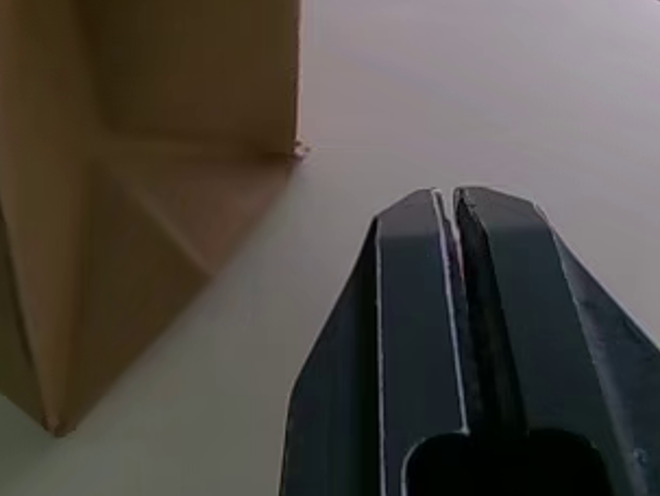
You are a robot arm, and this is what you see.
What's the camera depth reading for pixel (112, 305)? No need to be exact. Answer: 150 millimeters, roughly.
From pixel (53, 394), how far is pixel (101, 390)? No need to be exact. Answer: 7 millimeters or so.
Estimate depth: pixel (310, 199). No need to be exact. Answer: About 176 millimeters.
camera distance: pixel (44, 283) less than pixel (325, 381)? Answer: No.
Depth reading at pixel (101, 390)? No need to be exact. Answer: 145 millimeters from the camera.
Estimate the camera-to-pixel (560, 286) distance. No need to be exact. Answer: Its depth is about 72 millimeters.
